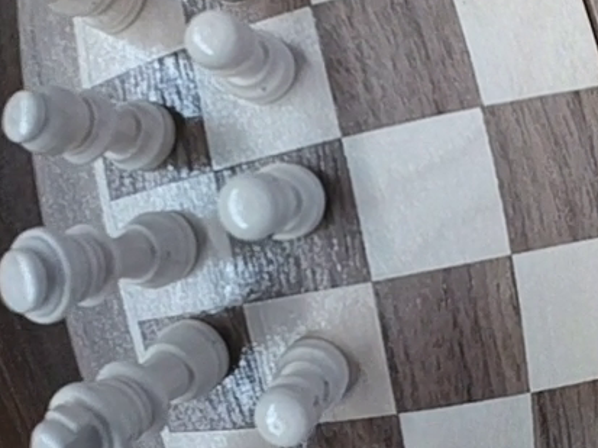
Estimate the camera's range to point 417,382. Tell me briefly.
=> Roughly 10.0 cm.
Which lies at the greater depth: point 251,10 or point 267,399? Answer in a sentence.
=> Point 251,10 is the more distant one.
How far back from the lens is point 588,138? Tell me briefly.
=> 8.8 cm.
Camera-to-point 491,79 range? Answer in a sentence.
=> That's 9.2 cm.
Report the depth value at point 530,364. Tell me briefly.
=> Around 9.3 cm.
